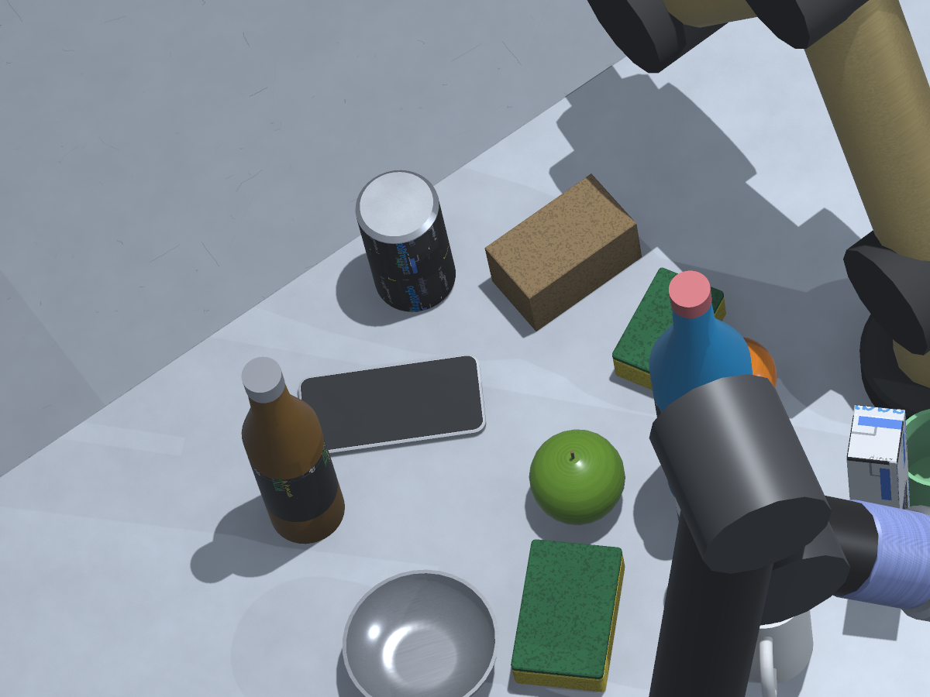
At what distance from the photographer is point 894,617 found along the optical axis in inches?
127.44

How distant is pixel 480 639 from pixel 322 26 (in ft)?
4.637

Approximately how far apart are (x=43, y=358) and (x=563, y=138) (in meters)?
1.069

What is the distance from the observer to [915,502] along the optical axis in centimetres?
323.6

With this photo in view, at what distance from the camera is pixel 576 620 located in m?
3.232

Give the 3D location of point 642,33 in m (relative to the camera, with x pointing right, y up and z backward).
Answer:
(0.132, 0.235, -3.160)

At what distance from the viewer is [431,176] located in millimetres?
4435

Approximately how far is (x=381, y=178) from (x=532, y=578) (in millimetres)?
340

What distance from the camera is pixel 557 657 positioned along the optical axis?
3219mm

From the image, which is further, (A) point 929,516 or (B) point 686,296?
(B) point 686,296

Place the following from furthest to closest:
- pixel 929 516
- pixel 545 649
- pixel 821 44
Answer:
pixel 545 649, pixel 821 44, pixel 929 516

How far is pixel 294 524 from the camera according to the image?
10.804ft

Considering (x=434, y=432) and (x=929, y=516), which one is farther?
(x=434, y=432)

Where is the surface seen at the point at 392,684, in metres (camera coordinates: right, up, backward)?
(-0.056, -0.258, -3.254)

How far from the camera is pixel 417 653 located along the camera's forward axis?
3264 millimetres

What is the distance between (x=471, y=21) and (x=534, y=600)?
54.62 inches

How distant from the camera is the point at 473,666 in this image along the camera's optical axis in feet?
10.661
